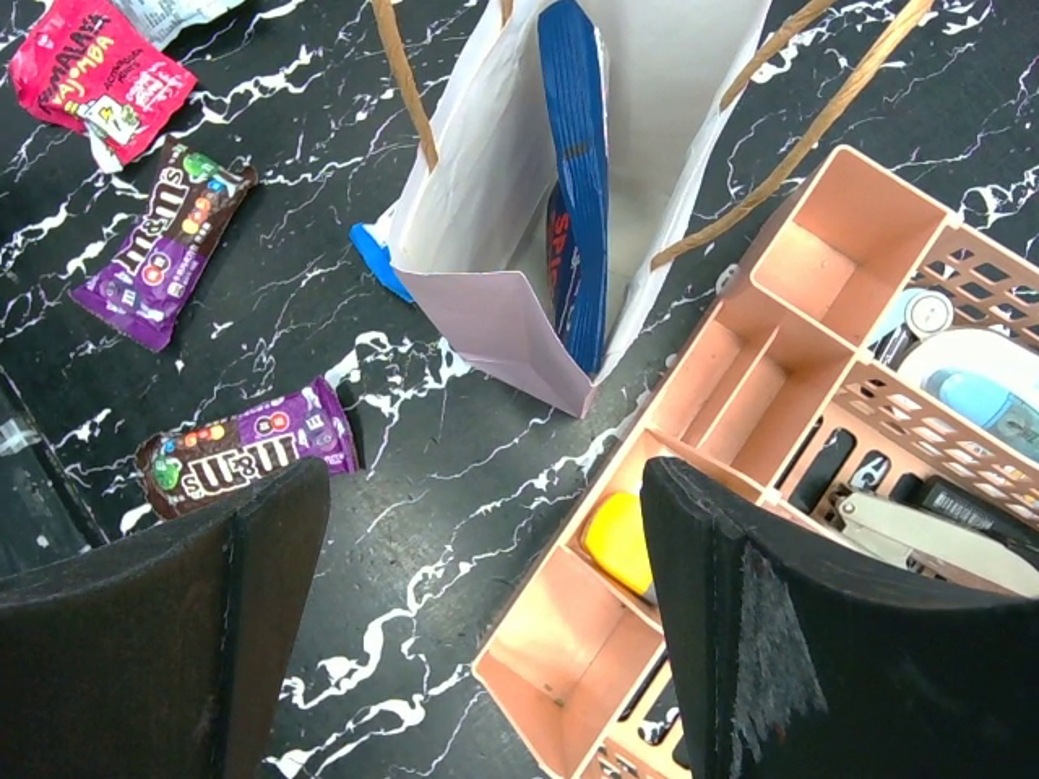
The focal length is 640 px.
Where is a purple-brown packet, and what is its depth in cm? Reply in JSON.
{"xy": [138, 292], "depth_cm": 38.3}
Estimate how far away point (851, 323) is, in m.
0.330
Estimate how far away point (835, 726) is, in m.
0.067
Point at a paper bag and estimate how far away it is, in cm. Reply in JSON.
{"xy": [456, 247], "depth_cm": 26.7}
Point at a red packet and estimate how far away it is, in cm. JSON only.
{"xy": [85, 68], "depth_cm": 40.1}
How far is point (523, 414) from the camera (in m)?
0.390
